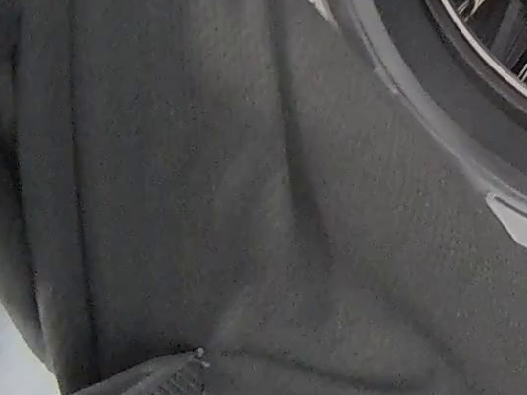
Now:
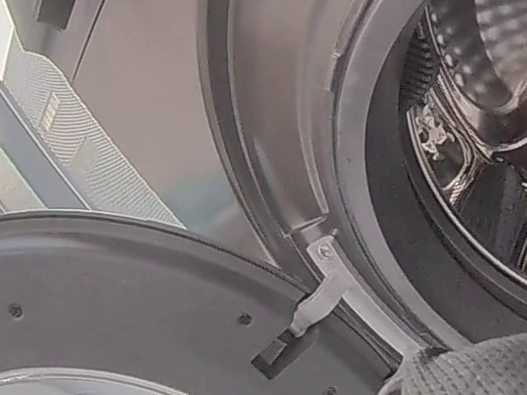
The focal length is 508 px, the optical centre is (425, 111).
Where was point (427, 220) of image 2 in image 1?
[420, 1]
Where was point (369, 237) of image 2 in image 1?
out of view
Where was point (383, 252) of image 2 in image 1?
out of view
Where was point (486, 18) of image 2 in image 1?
out of view
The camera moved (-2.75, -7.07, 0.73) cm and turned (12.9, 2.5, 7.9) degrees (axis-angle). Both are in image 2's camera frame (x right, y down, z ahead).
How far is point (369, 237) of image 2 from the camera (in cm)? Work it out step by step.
Match in image 1: out of view, so can't triangulate
Depth ~ 26.6 cm
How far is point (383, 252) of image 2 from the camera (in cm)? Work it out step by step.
Match in image 1: out of view, so can't triangulate
Depth ~ 26.9 cm
